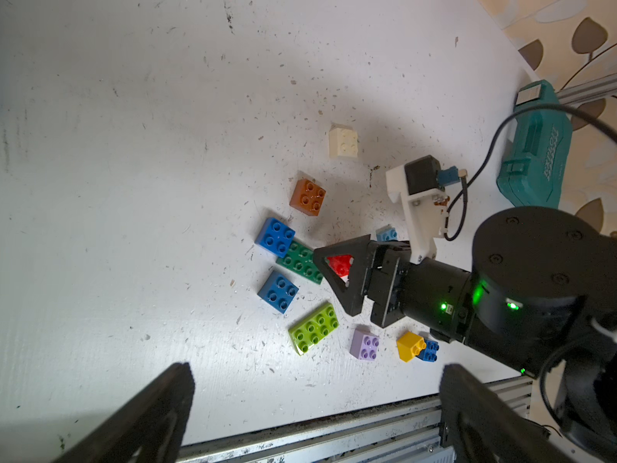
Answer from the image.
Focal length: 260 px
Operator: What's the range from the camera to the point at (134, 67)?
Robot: It's roughly 231 millimeters from the lens.
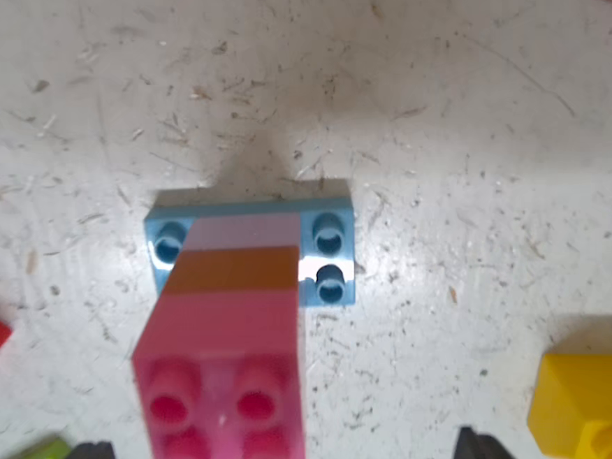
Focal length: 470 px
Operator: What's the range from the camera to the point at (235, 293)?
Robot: It's roughly 105 millimeters from the lens.
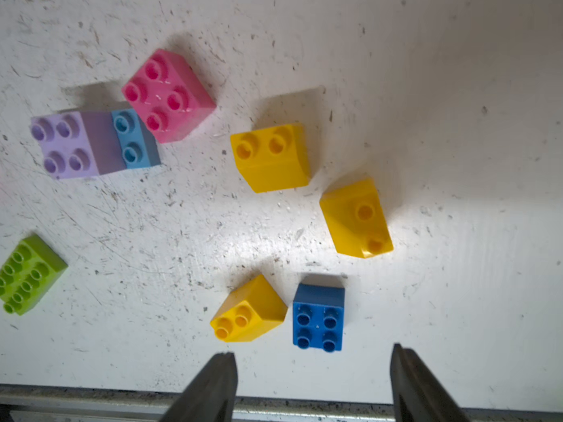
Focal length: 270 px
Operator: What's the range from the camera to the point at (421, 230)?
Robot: It's roughly 154 millimeters from the lens.
